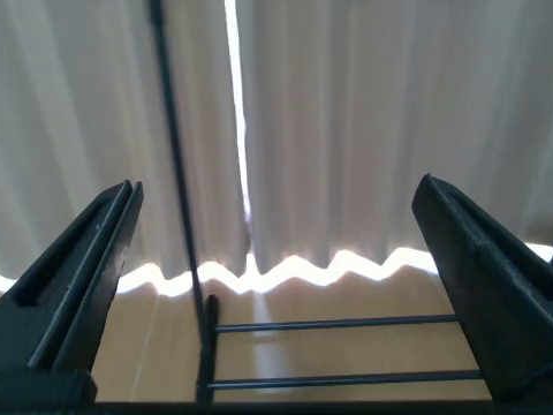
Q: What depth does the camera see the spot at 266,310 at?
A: 101.0 cm or so.
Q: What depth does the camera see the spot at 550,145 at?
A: 100.6 cm or so.
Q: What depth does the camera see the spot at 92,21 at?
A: 78.6 cm or so.
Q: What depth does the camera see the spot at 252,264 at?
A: 112.1 cm or so.
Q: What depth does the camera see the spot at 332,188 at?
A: 100.6 cm or so.
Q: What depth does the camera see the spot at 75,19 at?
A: 77.9 cm or so.
